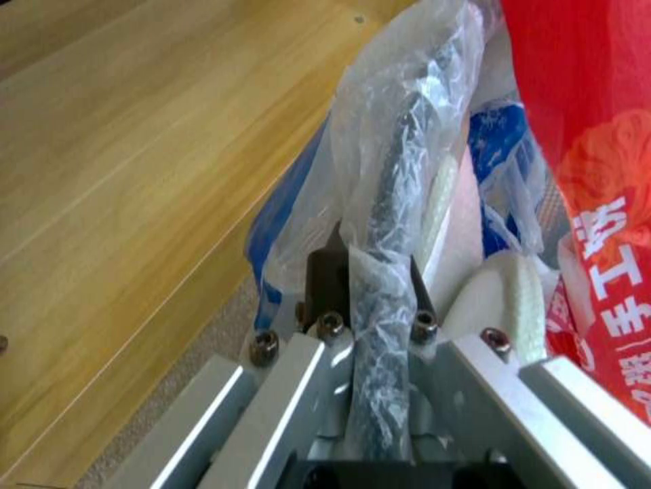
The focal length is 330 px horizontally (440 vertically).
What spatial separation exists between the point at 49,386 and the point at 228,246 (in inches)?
6.18

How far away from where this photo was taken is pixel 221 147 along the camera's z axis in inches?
14.03

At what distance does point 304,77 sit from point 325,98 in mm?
38

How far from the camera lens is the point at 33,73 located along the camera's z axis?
36.4cm

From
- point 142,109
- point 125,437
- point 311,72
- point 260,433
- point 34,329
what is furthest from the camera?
point 311,72

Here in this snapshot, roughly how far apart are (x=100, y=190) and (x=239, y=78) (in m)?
0.184

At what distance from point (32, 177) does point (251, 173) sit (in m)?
0.203

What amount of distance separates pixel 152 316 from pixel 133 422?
3.83 inches

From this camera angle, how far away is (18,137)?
0.326 m

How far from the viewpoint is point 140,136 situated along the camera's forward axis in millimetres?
348

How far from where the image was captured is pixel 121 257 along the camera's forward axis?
289 millimetres

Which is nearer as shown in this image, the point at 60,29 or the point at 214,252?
the point at 214,252

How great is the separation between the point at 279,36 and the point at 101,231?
29.4cm

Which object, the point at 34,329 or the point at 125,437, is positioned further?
the point at 125,437

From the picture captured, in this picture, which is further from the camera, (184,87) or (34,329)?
(184,87)

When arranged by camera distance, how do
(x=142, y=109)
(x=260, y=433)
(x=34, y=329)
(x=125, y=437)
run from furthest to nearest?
1. (x=142, y=109)
2. (x=125, y=437)
3. (x=34, y=329)
4. (x=260, y=433)

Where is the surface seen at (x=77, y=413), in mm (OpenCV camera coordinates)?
(-186, 94, 247)

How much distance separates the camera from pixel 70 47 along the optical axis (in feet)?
1.277

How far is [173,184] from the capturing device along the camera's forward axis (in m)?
0.329

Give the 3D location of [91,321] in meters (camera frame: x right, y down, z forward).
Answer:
(-0.186, 0.045, 0.263)

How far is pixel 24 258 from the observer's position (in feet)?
0.907

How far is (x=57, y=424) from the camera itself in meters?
0.235

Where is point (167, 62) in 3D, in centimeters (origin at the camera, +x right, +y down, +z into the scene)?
(-19.2, -16.9, 40.2)
